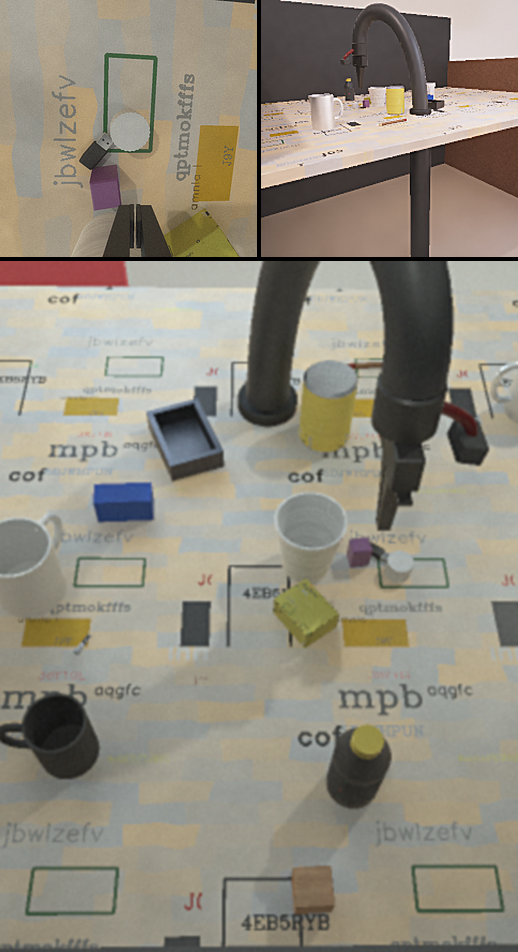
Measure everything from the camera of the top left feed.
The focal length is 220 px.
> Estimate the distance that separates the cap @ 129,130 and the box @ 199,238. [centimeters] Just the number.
11.9
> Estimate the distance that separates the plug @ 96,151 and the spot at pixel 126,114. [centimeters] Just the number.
4.7
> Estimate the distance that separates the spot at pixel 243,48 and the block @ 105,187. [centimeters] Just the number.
17.6
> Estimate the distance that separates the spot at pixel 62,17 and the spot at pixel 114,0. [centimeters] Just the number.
4.5
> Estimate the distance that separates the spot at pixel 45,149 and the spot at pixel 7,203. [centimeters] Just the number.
6.4
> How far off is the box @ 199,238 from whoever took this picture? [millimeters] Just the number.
201
